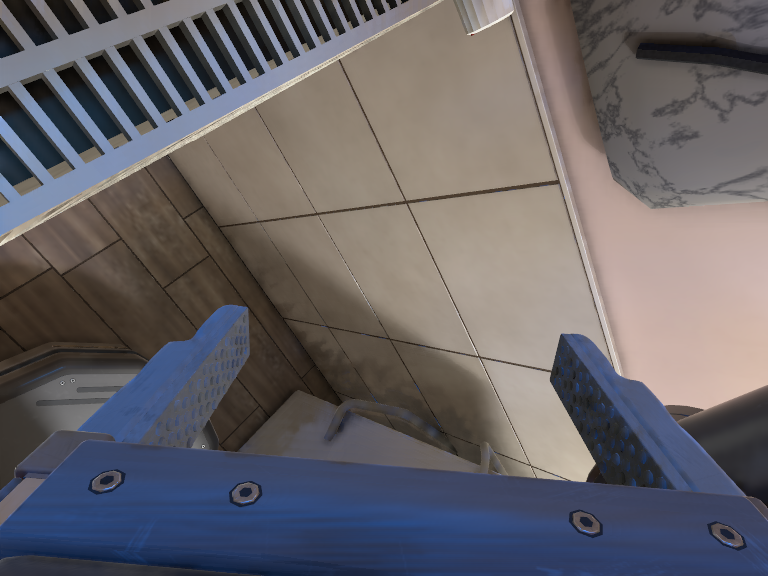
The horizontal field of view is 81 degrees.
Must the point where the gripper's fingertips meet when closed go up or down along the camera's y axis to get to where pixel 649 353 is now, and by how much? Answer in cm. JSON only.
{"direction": "down", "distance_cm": 6.7}

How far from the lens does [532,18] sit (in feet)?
1.403

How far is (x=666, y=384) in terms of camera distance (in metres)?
0.611

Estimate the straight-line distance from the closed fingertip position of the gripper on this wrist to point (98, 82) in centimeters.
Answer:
15.8

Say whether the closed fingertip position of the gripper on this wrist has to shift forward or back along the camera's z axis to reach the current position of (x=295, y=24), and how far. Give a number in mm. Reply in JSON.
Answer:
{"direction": "forward", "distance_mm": 85}

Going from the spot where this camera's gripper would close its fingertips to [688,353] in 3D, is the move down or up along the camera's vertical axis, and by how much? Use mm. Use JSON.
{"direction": "down", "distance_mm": 61}

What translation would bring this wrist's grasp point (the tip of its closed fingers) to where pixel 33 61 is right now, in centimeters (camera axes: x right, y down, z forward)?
(-13.5, -10.3, 0.1)

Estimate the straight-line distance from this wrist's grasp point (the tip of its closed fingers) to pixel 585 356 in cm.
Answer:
6.1

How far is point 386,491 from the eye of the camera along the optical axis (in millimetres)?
69

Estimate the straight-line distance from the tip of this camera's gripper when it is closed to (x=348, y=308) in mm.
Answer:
904

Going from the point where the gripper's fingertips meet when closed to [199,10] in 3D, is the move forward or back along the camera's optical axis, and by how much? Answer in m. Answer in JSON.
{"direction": "forward", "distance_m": 0.039}

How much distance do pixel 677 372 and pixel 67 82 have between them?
683 millimetres

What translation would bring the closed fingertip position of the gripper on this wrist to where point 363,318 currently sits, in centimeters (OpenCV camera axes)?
(-5.4, 5.1, 88.3)

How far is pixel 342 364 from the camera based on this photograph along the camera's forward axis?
1328 millimetres

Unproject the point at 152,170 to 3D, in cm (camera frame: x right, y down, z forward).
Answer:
(-58.7, -29.8, 113.2)

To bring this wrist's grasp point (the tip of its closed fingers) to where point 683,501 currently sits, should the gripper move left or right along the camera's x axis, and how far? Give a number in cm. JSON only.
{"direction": "right", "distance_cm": 4.1}

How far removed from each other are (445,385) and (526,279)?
1.428 ft

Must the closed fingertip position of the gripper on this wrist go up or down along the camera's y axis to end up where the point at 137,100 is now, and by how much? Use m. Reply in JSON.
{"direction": "up", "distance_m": 0.100}

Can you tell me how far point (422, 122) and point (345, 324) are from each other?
0.650 meters

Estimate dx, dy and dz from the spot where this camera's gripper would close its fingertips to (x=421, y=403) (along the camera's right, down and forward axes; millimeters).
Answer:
(90, 277, 986)
